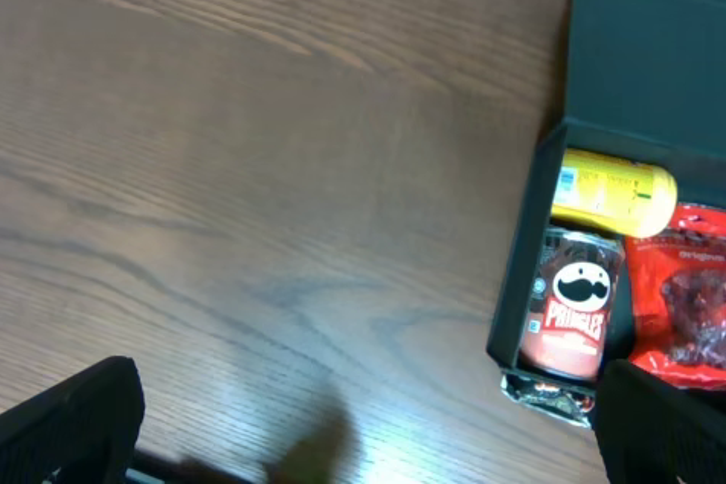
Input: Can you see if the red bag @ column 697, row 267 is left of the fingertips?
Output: no
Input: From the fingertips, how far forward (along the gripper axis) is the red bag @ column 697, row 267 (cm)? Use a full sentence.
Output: The approach depth from the fingertips to the red bag @ column 697, row 267 is about 24.3 centimeters.
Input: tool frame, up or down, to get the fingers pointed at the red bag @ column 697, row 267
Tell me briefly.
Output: Go down.
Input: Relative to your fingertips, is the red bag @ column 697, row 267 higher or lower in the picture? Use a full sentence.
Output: In the picture, the red bag @ column 697, row 267 appears higher than the fingertips.
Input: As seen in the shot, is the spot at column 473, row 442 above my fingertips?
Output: No.
